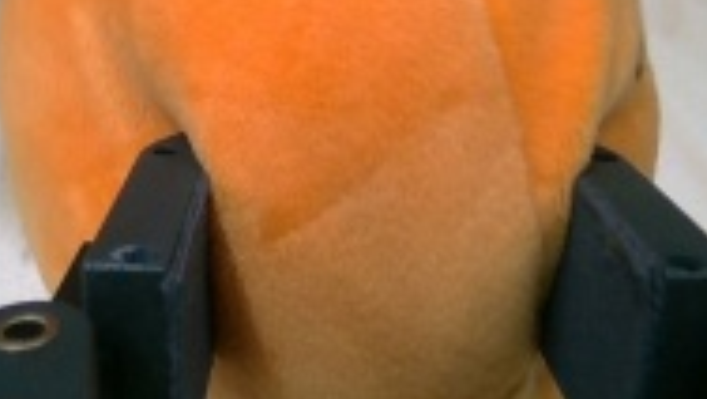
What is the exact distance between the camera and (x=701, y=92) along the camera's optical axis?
0.240 metres

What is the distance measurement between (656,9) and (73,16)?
20.8cm

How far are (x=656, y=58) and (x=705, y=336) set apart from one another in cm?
19.0

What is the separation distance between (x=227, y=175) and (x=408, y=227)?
0.064ft

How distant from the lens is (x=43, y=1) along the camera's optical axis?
0.338ft

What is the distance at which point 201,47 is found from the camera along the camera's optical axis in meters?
0.085

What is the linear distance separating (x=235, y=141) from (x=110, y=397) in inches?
1.10

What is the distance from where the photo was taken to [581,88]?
0.089 metres

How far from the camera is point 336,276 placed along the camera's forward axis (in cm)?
8.5

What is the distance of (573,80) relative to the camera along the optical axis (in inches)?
3.51

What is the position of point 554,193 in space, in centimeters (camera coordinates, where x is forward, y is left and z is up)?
(8.7, -2.1, 0.1)

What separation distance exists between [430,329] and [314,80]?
28 mm

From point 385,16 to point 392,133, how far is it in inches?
0.48

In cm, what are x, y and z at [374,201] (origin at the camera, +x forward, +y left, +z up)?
(8.5, -0.2, 0.0)

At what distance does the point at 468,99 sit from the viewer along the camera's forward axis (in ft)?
0.278

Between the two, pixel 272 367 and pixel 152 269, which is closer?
pixel 152 269

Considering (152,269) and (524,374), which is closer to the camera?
(152,269)

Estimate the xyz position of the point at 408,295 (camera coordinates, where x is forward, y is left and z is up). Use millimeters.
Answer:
(86, -5, -10)

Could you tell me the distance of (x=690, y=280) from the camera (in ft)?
0.232

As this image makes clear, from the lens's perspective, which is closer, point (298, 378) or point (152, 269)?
point (152, 269)

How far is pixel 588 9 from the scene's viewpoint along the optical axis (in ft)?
0.299
